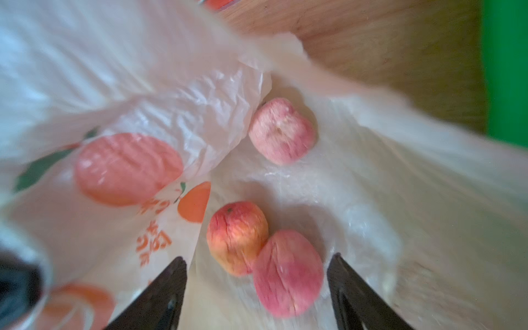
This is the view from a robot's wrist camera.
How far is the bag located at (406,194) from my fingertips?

14.8cm

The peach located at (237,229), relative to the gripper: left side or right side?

Left

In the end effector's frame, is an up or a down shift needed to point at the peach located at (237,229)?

Down

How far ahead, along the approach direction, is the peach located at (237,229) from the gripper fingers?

7.8cm

